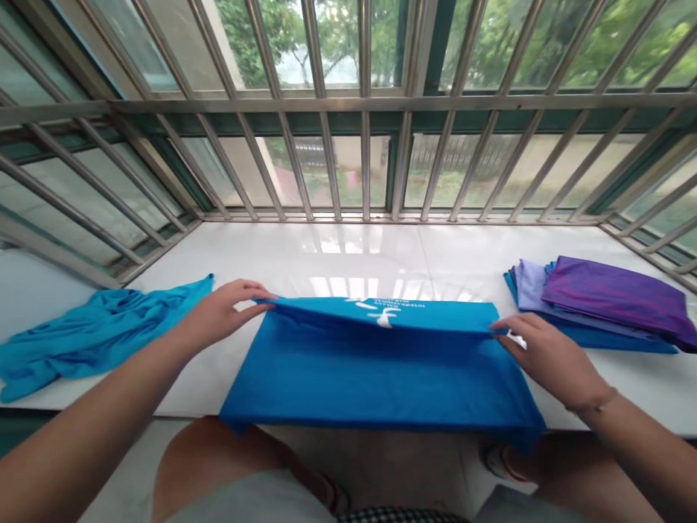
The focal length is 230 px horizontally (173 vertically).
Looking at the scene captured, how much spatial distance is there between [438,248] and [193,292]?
0.795m

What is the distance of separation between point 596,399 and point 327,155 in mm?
777

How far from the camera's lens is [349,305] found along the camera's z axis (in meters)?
0.462

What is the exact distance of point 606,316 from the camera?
0.393 m

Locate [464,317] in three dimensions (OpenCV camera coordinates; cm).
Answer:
(23.0, 14.6, 44.5)

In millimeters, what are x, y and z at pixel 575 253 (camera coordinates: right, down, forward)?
(828, -39, 781)

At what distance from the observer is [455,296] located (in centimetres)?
104.4

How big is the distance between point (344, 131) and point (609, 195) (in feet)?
2.916

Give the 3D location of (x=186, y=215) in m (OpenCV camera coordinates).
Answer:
(-0.592, -0.226, 0.894)

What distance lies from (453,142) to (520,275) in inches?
22.80

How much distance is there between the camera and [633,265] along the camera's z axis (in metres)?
0.614

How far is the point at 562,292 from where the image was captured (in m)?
0.419

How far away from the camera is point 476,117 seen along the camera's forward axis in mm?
533

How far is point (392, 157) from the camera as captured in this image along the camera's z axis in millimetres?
674

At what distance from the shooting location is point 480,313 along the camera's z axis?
46.8 centimetres

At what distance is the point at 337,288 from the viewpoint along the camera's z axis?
50.80 inches
